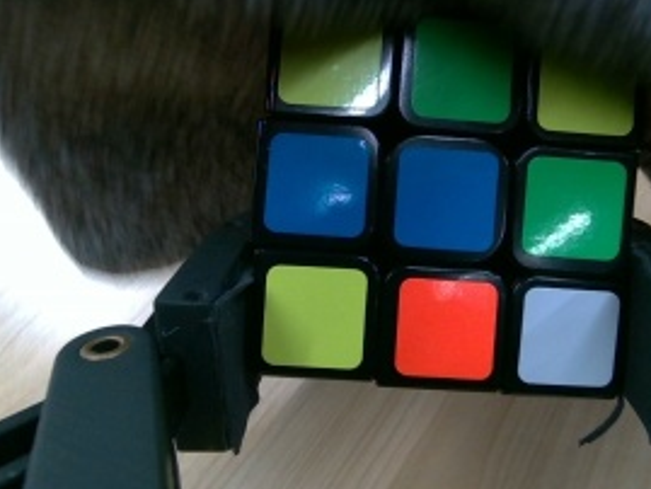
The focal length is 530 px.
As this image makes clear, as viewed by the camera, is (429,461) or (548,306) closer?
(548,306)

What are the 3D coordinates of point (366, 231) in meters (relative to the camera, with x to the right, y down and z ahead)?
(0.007, -0.002, 0.085)

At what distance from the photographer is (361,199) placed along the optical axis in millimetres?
85

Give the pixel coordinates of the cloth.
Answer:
[127, 117]

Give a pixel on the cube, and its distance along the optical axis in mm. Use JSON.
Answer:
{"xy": [446, 202], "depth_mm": 84}

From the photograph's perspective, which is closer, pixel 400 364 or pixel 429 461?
pixel 400 364

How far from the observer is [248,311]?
0.087m

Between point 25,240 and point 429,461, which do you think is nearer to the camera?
point 429,461

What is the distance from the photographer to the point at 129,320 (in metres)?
0.227

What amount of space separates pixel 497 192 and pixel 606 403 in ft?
0.375

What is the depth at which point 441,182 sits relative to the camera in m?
0.084

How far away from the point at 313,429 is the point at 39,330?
0.436 ft

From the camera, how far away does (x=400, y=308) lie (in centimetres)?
8.5

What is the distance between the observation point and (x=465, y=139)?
0.083m

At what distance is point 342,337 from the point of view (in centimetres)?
8.6

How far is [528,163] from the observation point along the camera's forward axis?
8.1 centimetres

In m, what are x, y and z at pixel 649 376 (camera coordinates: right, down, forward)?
(0.050, 0.020, 0.076)

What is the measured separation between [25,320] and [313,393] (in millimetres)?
139

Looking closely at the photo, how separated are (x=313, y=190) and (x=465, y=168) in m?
0.025
